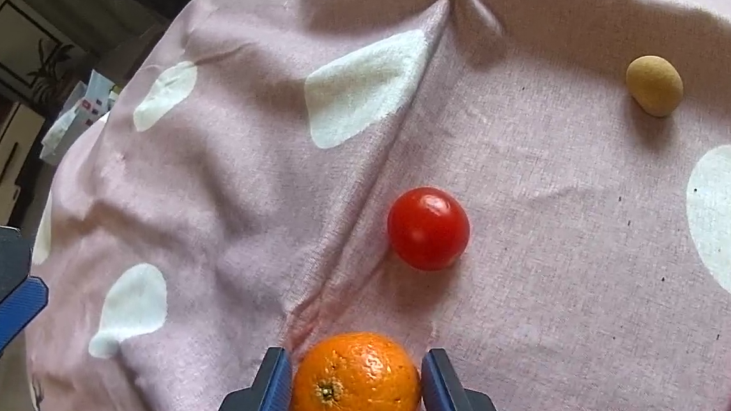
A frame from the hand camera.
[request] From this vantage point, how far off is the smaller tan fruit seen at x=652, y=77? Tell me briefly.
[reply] The camera is 0.114 m from the smaller tan fruit seen at x=652, y=77.
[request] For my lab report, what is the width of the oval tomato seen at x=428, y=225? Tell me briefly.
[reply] Just about 0.029 m.
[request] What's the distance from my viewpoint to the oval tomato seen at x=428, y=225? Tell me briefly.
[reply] 0.131 m or so.
